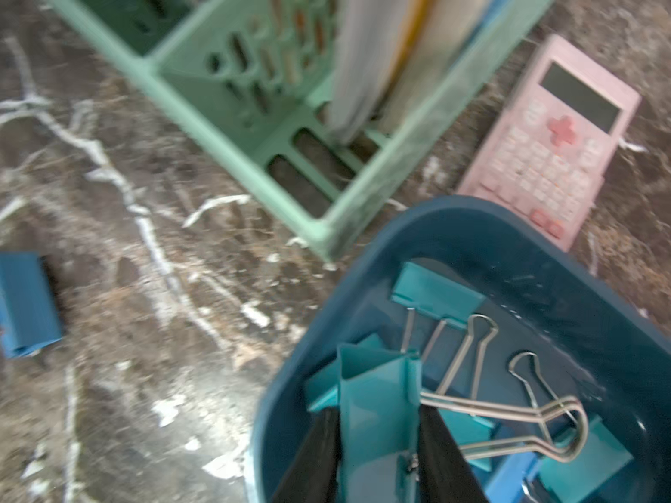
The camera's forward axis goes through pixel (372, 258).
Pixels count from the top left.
(1) the fingertips are the origin. camera axes are x right, y down, z forward. where is the pink calculator, in inches?
Solution: (4.2, -4.1, 3.7)
